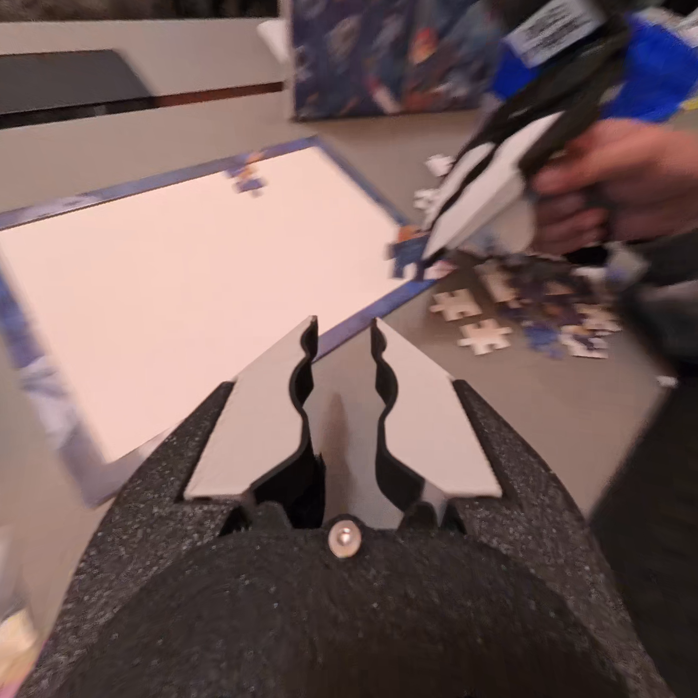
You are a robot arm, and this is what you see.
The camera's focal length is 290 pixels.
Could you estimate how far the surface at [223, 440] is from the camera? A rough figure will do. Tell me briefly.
I'd estimate 7 centimetres.
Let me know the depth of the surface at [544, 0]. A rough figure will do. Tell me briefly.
It's roughly 17 centimetres from the lens.
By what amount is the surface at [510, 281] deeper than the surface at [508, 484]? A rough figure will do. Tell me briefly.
The surface at [510, 281] is 21 centimetres farther back.
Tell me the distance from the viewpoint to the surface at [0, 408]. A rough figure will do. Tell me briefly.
That's 16 centimetres.
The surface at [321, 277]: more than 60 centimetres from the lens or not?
nope
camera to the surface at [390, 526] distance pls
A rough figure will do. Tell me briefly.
I'd say 17 centimetres.
